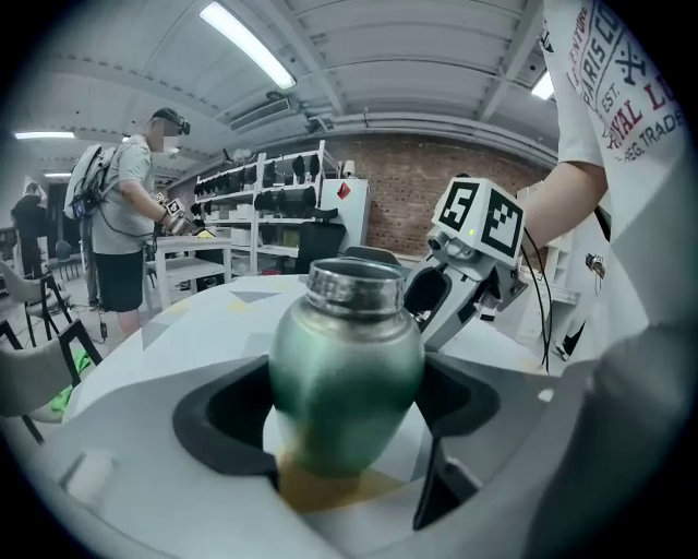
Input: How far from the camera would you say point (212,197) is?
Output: 242.5 centimeters.
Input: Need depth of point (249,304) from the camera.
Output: 27.6 centimeters.
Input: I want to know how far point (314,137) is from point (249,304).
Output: 308.5 centimeters.
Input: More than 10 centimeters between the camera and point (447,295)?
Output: Yes.
